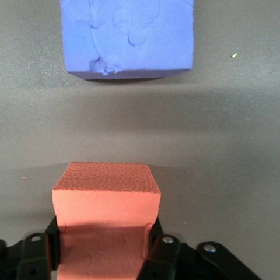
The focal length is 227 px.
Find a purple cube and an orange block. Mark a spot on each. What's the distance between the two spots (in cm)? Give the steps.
Purple cube: pixel (129, 35), depth ≈ 10.5 cm
Orange block: pixel (107, 195), depth ≈ 12.8 cm
Gap across the image ≈ 8.1 cm
Depth gap = 12.8 − 10.5 = 2.3 cm
Distance = √(gap across the image² + depth gap²) = √(8.1² + 2.3²) = 8.4 cm
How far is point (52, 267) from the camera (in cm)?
11.9
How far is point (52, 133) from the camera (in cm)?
17.2
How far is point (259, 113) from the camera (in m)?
0.172
